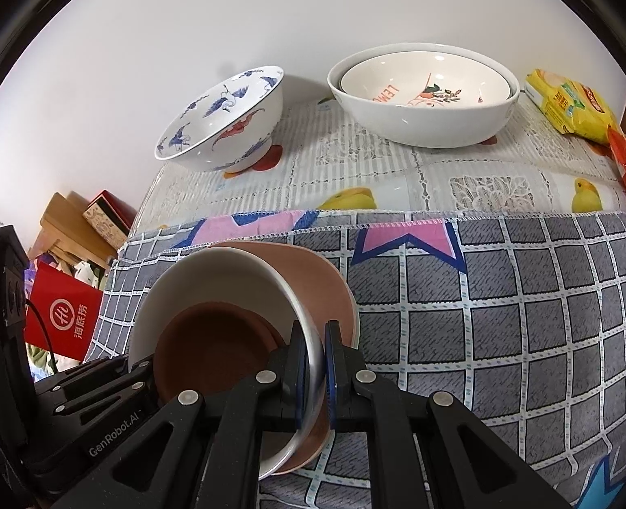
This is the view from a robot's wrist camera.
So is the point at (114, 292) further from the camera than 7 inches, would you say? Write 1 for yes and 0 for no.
1
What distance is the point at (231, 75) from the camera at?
11 inches
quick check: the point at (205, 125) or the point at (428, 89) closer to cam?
the point at (428, 89)
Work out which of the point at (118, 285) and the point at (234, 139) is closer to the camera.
the point at (234, 139)
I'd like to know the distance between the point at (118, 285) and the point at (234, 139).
10 inches
